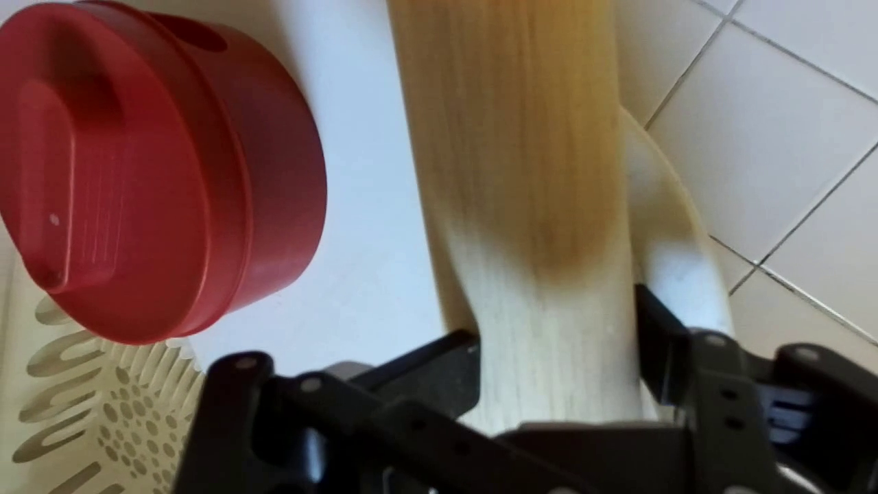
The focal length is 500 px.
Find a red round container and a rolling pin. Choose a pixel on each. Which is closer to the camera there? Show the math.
Red round container: at (162, 172), depth ≈ 15.9 cm
Rolling pin: at (507, 60), depth ≈ 11.2 cm
Depths: 11.2 < 15.9
Closer to the camera: rolling pin
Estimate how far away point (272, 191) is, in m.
0.177
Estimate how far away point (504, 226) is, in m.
0.124
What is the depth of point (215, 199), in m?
0.156
